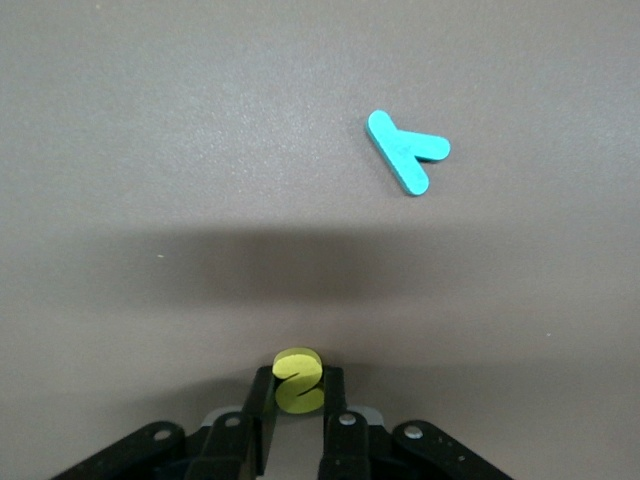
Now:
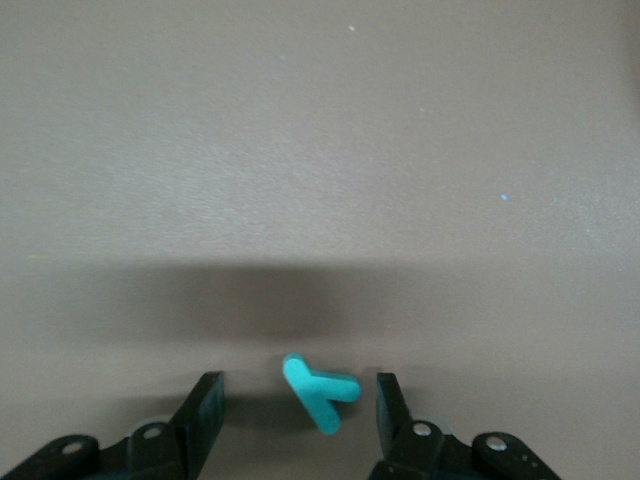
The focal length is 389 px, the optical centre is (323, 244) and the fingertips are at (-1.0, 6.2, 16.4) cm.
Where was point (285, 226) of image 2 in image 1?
out of view
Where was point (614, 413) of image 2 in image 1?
out of view
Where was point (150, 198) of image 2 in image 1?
out of view
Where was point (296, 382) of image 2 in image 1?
[382, 135]
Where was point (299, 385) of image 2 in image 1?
[385, 139]
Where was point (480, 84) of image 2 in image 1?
out of view
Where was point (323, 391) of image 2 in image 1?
[411, 147]
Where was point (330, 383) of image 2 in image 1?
[419, 138]
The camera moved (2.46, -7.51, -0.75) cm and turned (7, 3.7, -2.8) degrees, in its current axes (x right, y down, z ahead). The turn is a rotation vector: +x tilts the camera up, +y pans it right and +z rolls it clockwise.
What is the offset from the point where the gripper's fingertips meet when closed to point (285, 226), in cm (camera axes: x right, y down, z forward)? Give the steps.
In image 1: out of view, so can't triangulate
Estimated depth ≈ 15.8 cm
Right of the camera = (x - centre x) × depth / focal length = (285 - 323) × 15.8 / 389 = -1.5 cm
Down from the camera = (y - centre y) × depth / focal length = (226 - 244) × 15.8 / 389 = -0.7 cm
Offset = (right, down, depth) - fingertips = (-1.5, -0.7, 15.8) - (-1.0, 6.2, 16.4) = (-0.5, -6.9, -0.6) cm
Between the fingers? no
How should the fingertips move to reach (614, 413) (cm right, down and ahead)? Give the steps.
In image 1: out of view, so can't triangulate
Estimated depth ≈ 18.1 cm
Right of the camera ≈ 13.7 cm
Down from the camera ≈ 8.0 cm
Offset = (right, down, depth) - fingertips = (13.7, 8.0, 18.1) - (-1.0, 6.2, 16.4) = (14.7, 1.8, 1.7) cm
Between the fingers? no
